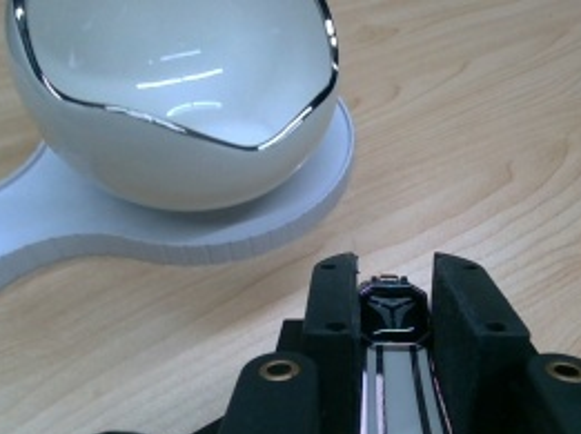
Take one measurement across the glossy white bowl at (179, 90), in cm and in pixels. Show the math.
Actual span ≈ 11.9 cm
Opposite edges: (25, 105), (335, 105)
Span in pixels = 335 − 25 = 310 px
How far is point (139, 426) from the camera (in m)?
0.190
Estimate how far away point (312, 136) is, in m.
0.209
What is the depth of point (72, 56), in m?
0.227
